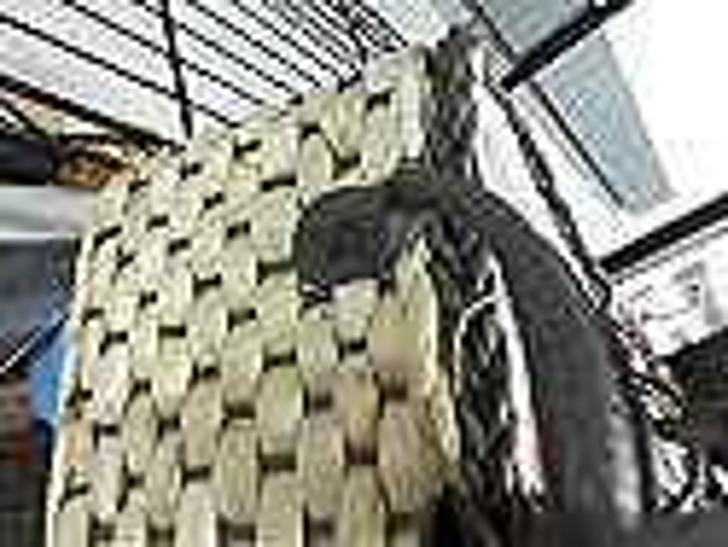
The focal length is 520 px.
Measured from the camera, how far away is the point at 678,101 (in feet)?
3.39

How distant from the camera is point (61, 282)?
40.0cm

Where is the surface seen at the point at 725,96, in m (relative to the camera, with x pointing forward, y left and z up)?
(1.058, -0.753, 0.371)

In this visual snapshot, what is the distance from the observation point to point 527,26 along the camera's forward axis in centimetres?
71.0

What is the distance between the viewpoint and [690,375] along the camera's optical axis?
1830 mm

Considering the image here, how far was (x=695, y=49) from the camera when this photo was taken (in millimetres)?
906

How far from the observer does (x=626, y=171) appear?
3.820 ft

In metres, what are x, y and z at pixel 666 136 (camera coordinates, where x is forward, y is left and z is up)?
(1.164, -0.692, 0.313)

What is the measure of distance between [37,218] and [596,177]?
1132 millimetres

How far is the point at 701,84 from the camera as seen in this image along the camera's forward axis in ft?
3.30

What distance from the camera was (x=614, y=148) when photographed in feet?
3.46

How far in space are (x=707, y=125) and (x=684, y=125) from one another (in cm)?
8.9

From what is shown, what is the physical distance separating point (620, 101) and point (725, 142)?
0.56m

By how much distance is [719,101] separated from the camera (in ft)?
3.54

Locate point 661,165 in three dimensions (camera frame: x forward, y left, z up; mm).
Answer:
(1184, -690, 251)

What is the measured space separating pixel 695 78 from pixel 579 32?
435 mm

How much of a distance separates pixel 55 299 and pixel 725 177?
170.2cm

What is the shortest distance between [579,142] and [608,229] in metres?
0.66
